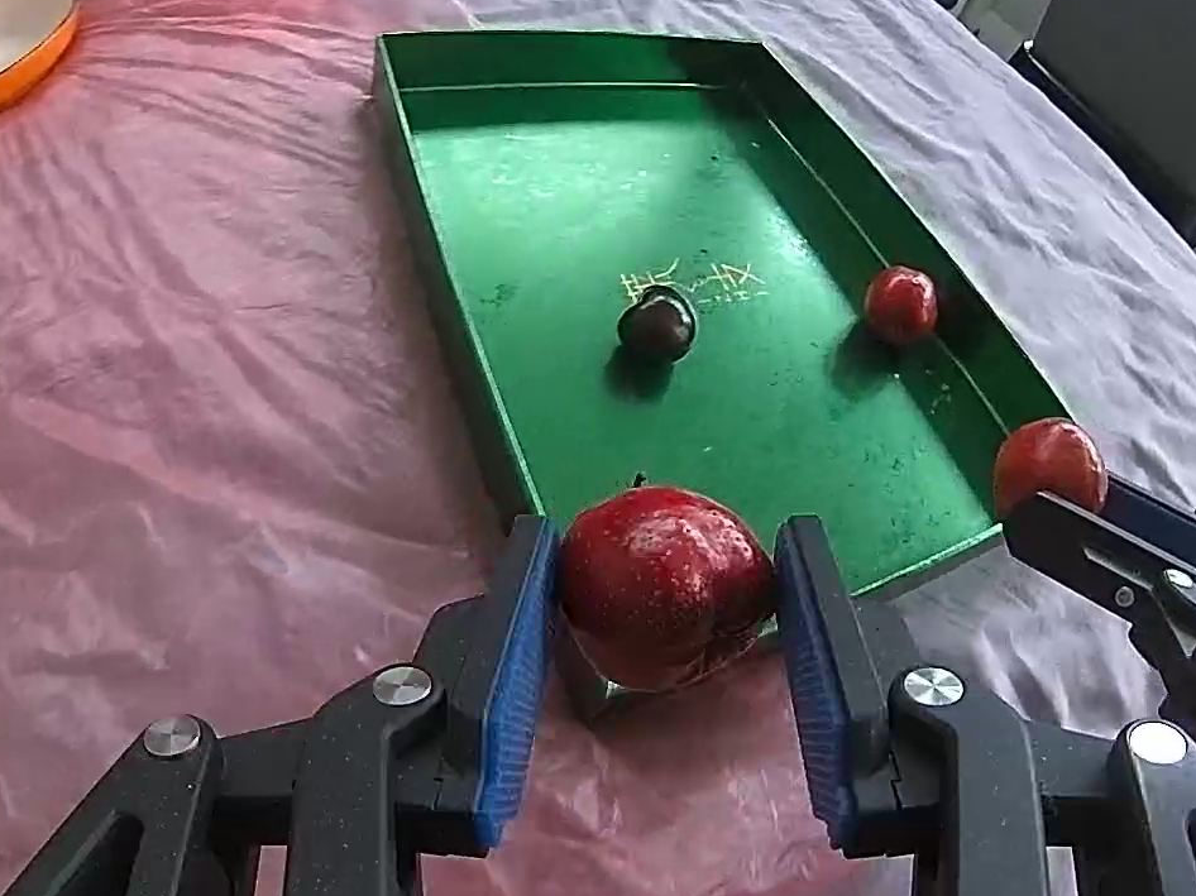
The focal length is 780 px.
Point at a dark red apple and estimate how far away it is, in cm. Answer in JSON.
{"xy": [665, 603], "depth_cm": 10.7}
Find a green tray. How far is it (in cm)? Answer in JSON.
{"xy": [556, 169], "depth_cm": 34.2}
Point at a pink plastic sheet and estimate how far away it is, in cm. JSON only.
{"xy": [152, 372], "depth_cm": 21.0}
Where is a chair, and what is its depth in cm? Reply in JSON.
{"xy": [1189, 18], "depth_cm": 78.7}
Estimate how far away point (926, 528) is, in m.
0.269
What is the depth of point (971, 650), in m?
0.228
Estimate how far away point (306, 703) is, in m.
0.167
